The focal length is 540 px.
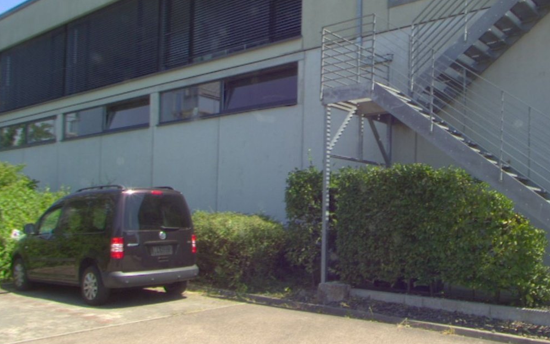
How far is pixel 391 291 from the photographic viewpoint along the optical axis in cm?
859

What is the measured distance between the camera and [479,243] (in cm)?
697

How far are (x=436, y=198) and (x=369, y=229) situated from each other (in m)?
1.18

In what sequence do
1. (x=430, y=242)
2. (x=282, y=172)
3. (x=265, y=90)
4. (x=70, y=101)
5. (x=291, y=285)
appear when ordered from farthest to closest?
(x=70, y=101)
(x=265, y=90)
(x=282, y=172)
(x=291, y=285)
(x=430, y=242)

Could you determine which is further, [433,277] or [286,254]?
[286,254]

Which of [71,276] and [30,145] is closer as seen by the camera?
[71,276]

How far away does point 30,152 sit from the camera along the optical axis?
21.9 metres

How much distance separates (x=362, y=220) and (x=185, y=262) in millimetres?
3091

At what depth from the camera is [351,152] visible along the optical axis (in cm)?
1135

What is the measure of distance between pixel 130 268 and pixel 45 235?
8.15 ft

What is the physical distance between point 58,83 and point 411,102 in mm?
16052

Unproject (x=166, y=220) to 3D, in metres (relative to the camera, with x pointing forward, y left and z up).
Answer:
(9.97, 1.95, -0.85)

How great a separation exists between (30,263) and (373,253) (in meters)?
6.47

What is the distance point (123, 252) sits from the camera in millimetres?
8565

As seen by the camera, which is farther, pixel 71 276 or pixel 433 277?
pixel 71 276

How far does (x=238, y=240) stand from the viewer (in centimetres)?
983

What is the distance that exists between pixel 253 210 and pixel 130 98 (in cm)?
643

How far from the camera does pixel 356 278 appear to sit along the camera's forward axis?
27.4ft

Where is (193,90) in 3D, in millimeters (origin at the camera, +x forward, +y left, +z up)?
(16673, 2385, 2335)

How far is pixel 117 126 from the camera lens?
21.8m

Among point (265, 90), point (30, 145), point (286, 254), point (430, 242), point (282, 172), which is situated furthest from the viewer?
point (30, 145)

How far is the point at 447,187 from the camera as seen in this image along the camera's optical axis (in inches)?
288

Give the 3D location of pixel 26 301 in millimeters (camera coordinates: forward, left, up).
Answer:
(9036, 4011, -2038)
